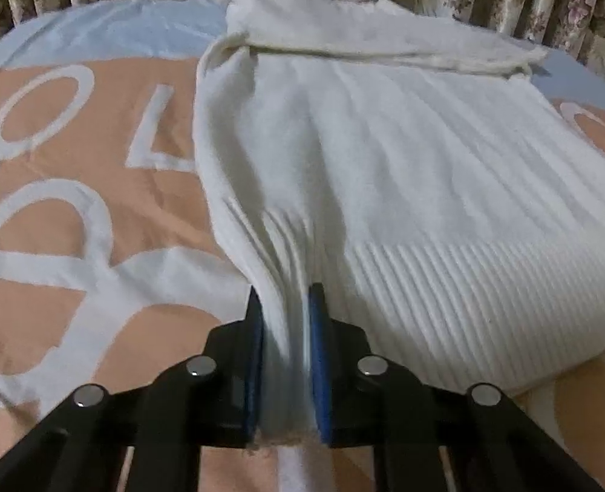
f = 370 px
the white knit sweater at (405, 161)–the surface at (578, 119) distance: 309 mm.
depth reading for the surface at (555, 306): 171 mm.
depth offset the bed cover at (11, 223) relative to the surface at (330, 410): 105 mm.
